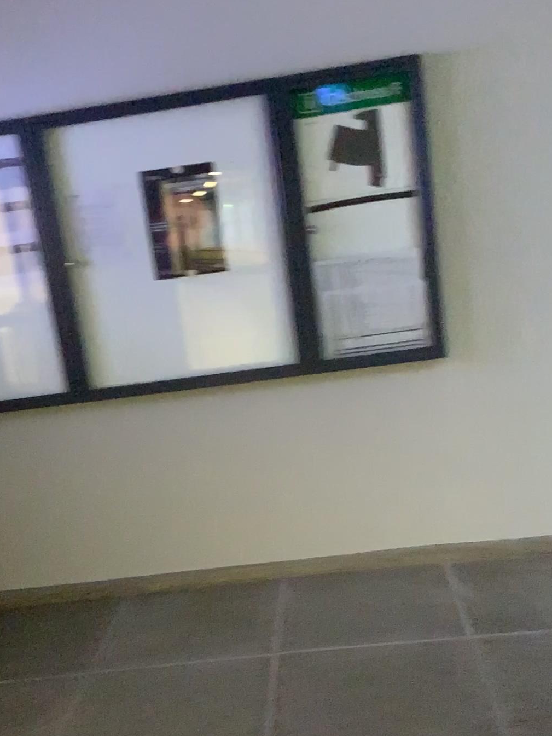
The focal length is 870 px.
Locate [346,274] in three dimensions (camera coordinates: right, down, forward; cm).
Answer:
(28, -36, 345)

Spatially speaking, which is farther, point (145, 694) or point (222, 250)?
point (222, 250)

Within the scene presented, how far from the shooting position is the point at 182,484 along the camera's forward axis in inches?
143

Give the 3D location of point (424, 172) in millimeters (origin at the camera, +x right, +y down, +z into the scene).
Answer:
(563, -740, 3372)

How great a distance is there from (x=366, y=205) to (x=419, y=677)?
1743mm

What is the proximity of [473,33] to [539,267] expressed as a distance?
0.90 metres

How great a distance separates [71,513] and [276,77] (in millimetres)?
1951

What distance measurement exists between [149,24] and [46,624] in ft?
7.82

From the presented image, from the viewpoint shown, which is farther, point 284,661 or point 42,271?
point 42,271

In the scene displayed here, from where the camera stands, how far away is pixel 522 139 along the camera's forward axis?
333 cm

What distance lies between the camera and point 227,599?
3.51 meters

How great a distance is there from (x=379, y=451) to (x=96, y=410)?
118 centimetres

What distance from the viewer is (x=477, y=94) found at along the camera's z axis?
131 inches

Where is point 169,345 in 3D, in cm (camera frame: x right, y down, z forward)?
(-43, -9, 354)

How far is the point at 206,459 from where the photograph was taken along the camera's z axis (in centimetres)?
362

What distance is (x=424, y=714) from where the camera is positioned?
2527 millimetres

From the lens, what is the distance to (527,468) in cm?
355

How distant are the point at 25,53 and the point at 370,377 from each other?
1.83m

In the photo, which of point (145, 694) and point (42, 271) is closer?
point (145, 694)

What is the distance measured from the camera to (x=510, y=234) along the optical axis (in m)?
3.40

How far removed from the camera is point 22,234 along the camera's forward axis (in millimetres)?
3481
